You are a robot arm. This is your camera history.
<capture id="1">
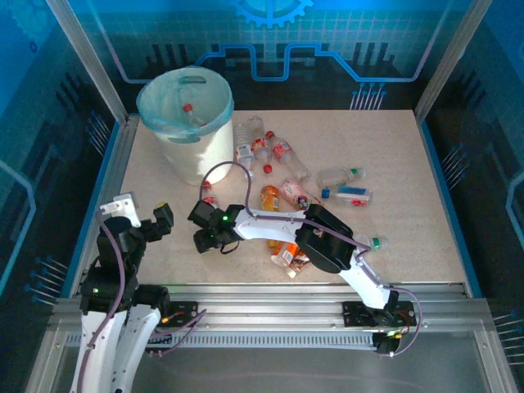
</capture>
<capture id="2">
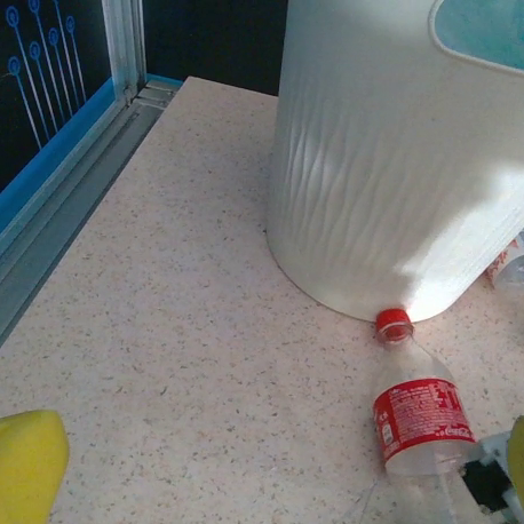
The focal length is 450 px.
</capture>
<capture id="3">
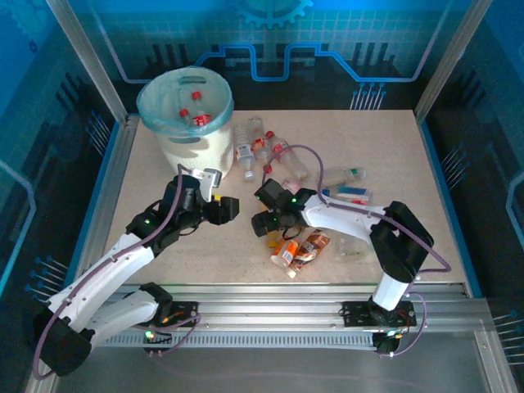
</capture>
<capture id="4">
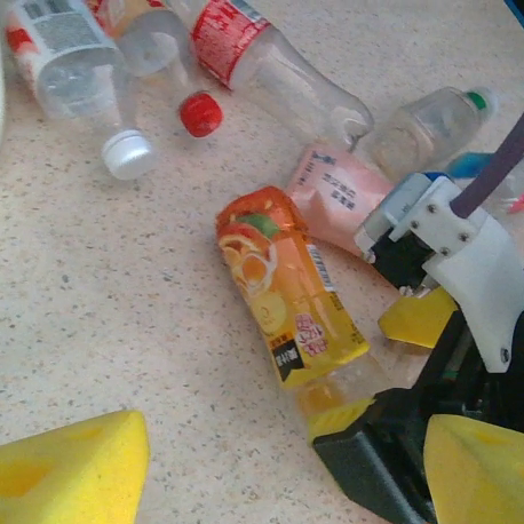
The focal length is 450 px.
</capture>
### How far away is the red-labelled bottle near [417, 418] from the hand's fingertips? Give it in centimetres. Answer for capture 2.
23.1 cm

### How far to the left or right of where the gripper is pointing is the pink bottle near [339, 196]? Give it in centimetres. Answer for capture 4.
3.8 cm right

